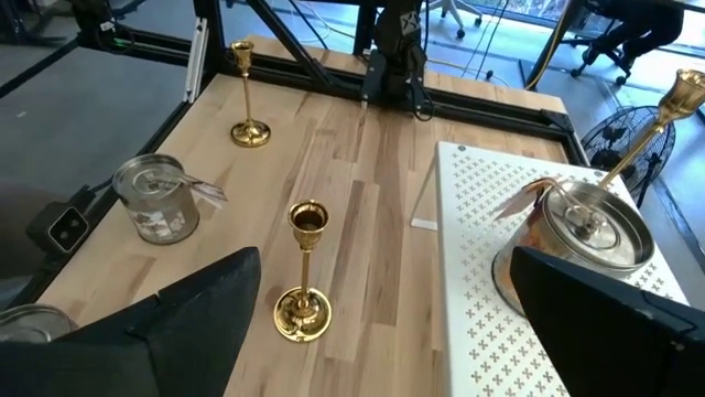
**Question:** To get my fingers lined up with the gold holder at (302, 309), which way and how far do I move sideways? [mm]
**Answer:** 78mm left

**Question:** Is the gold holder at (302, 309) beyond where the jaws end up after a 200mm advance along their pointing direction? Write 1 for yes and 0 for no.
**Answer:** 1

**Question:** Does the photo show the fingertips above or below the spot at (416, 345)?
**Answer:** above

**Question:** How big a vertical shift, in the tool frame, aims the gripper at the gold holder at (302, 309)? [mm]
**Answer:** 212mm down

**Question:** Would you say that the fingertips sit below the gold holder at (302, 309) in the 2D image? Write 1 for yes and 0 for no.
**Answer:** 0

